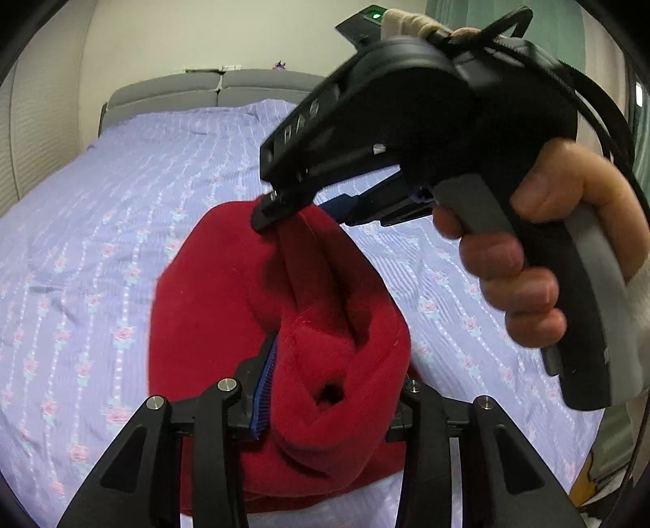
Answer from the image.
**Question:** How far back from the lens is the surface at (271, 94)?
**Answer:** 1317 mm.

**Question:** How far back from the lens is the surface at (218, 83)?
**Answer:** 1212 mm.

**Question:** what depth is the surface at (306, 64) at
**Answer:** 1412 mm.

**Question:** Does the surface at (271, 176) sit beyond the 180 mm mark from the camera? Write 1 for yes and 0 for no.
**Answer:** 0

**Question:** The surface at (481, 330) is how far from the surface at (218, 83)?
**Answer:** 1904 mm.

